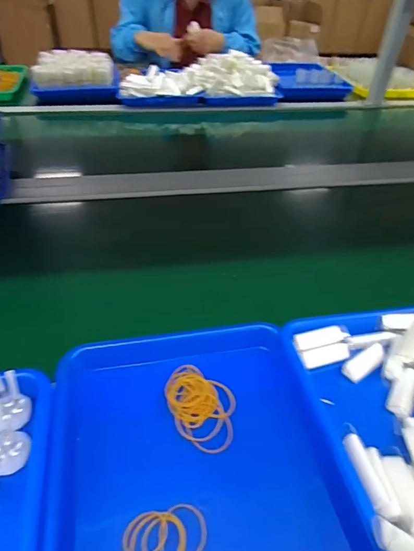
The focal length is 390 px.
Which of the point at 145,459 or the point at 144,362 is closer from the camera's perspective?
the point at 145,459

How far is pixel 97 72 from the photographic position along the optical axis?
3.667 feet

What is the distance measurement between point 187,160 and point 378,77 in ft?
2.49

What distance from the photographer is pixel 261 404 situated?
0.39 m

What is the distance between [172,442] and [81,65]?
1.09 meters

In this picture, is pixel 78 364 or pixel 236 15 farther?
pixel 236 15

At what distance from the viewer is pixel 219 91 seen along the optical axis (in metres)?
1.11

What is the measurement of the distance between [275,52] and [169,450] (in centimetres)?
196.0

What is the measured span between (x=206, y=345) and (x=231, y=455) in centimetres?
12.1

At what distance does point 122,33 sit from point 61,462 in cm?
147.0

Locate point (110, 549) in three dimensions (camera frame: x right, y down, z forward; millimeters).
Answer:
(-75, 213, 304)

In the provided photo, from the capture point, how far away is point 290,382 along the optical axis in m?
0.40

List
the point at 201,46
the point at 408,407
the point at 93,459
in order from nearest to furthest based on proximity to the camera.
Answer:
the point at 93,459 < the point at 408,407 < the point at 201,46

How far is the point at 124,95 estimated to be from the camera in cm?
109.3

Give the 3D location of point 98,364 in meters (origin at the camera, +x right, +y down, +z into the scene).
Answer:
(-0.115, 0.094, 0.411)

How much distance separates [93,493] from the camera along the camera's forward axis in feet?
1.08

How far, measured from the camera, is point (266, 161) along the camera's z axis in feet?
5.41

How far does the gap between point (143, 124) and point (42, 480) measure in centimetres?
105.8

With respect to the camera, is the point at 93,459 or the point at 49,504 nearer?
the point at 49,504

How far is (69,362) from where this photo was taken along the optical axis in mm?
399

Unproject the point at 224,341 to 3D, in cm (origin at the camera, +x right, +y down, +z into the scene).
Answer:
(2.0, 7.6, 44.4)

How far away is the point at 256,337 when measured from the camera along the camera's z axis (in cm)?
44.3

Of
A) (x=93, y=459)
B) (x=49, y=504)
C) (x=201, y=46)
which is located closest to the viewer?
(x=49, y=504)
